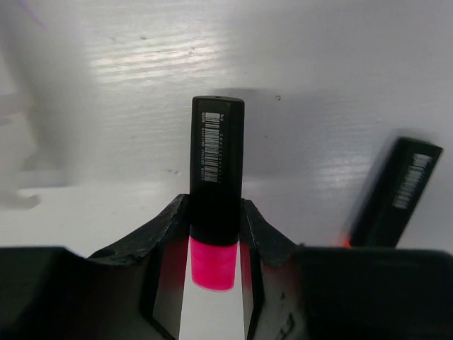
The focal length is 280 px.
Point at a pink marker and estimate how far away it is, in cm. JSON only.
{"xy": [217, 116], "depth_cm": 12.1}
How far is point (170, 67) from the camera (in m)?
0.148
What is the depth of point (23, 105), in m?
0.158
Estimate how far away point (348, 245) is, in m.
0.185
